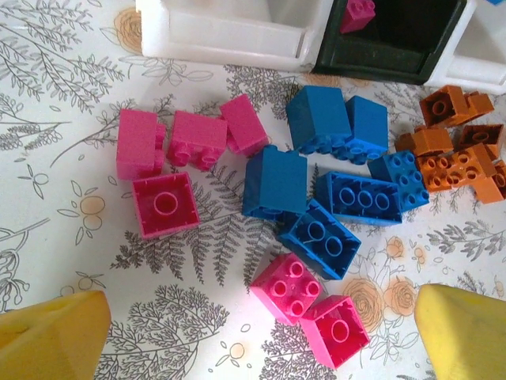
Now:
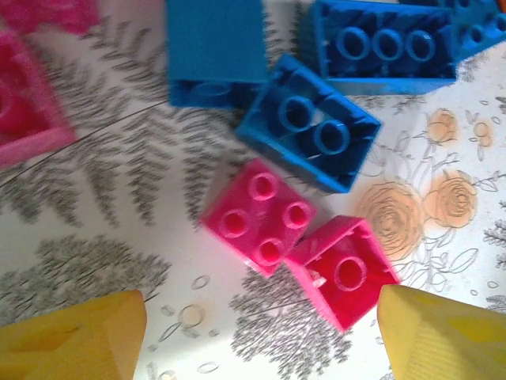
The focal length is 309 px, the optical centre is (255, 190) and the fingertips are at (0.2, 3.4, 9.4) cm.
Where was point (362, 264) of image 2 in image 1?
[347, 326]
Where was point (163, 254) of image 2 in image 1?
[225, 305]
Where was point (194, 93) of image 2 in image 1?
[259, 210]
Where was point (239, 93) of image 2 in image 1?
[286, 215]
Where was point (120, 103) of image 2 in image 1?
[216, 209]
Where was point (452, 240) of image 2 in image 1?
[402, 324]
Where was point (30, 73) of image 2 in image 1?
[192, 193]
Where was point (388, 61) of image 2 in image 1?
[365, 207]
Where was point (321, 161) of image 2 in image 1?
[326, 259]
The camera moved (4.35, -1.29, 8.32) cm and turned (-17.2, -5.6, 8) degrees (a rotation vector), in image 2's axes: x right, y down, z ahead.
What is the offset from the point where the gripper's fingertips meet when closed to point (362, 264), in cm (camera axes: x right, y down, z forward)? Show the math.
In image 1: (347, 326)
Lens distortion: small
Without the rotation = (347, 326) rotated by (17.2, 5.6, -8) degrees = (384, 213)
Disparity in y = 213 - 264 = -51 px
Pixels from centre = 213 - 190 = 23 px
Depth = (focal length × move down - pixels from centre × move ahead) / disparity = (309 × (-1.29) - 23 × 8.32) / (-51) = (-398.61 - 191.36) / (-51) = -589.97 / (-51) = 11.6 cm
Right of the camera = (x - centre x) × depth / focal length = (362 - 255) × 11.6 / 309 = 4.0 cm
Down from the camera = (y - centre y) × depth / focal length = (264 - 190) × 11.6 / 309 = 2.8 cm
Offset = (right, down, depth) - fingertips = (4.0, 2.8, 11.6) - (0.2, 3.4, 9.4) = (3.8, -0.6, 2.2) cm
Between the fingers? no
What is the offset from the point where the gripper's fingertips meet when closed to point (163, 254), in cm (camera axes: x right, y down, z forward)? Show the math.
In image 1: (225, 305)
Lens distortion: small
Without the rotation = (225, 305) rotated by (17.2, 5.6, -8) degrees = (265, 208)
Disparity in x = 265 - 163 = 102 px
Pixels from centre = 265 - 255 = 10 px
Depth = (focal length × move right - pixels from centre × move ahead) / disparity = (309 × 4.35 - 10 × 8.32) / 102 = (1344.15 - 83.2) / 102 = 1260.95 / 102 = 12.4 cm
Right of the camera = (x - centre x) × depth / focal length = (163 - 255) × 12.4 / 309 = -3.7 cm
Down from the camera = (y - centre y) × depth / focal length = (254 - 190) × 12.4 / 309 = 2.6 cm
Offset = (right, down, depth) - fingertips = (-3.7, 2.6, 12.4) - (0.2, 3.4, 9.4) = (-3.9, -0.8, 3.0) cm
Between the fingers? no
